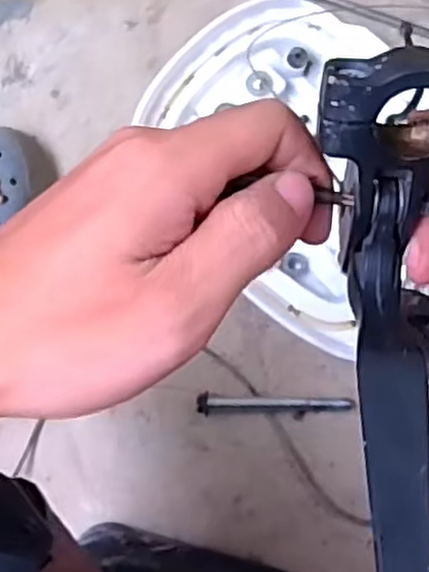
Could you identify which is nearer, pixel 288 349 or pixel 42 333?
pixel 42 333

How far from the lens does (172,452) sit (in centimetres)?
72.3

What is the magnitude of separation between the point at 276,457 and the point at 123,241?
56.4 centimetres

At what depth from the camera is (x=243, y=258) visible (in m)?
0.189

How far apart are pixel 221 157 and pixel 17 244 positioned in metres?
0.060

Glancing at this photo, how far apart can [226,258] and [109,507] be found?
583mm

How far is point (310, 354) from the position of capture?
71.9 cm

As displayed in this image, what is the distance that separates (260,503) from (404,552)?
56.3 cm

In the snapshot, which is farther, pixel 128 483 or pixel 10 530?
pixel 128 483

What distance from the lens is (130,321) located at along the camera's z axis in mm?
184

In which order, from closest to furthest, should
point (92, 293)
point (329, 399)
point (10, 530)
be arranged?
point (92, 293)
point (10, 530)
point (329, 399)

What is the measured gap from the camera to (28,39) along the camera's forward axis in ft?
2.432

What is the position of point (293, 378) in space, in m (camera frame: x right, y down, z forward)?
(0.076, 0.088, 0.718)

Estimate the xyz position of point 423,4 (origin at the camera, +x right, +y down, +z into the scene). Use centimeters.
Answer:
(22.2, -29.8, 74.8)

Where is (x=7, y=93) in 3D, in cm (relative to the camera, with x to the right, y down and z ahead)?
(-21.5, -20.0, 73.8)

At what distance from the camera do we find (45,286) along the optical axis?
18.6cm

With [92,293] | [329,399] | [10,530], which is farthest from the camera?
[329,399]

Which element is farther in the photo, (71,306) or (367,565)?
(367,565)

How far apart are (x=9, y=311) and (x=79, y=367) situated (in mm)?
23

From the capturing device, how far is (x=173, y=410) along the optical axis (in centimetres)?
72.3

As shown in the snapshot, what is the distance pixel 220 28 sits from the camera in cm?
70.9

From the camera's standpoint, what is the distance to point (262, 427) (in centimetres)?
71.5

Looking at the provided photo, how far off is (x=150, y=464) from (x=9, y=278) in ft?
1.830
